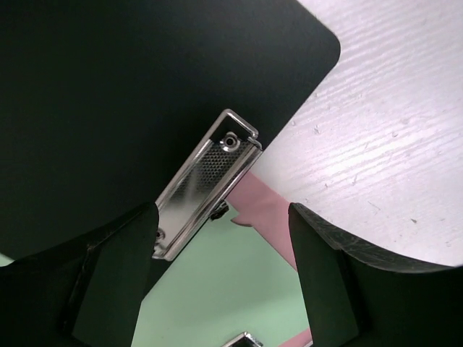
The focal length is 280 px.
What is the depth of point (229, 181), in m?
0.152
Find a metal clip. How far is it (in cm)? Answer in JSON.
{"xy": [228, 148], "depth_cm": 14.5}
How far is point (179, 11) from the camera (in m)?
0.130
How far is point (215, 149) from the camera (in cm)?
14.6
